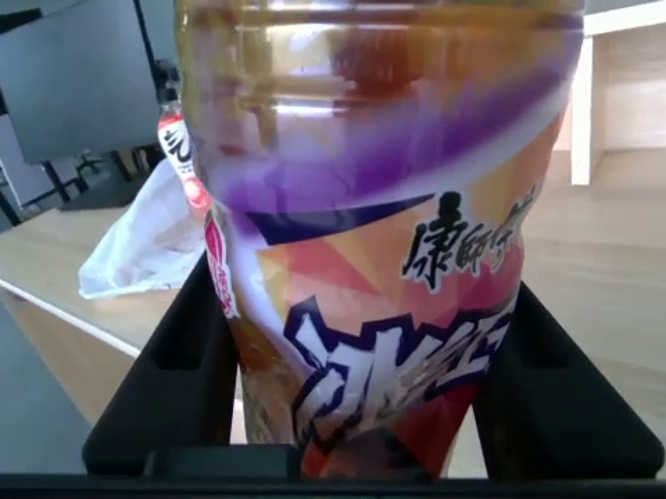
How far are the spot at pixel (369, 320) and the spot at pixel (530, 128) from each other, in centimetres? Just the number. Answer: 3.6
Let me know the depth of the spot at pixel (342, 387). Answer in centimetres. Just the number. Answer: 7.8
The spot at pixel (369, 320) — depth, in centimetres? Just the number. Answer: 7.2
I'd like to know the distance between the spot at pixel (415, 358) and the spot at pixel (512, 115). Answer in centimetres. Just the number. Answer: 4.0
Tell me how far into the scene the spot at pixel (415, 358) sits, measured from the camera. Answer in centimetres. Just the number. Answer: 7.7
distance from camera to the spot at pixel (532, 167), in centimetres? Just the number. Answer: 6.8
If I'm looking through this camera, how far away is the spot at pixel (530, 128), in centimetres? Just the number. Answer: 6.4
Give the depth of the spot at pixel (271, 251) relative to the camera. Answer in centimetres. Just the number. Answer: 6.9
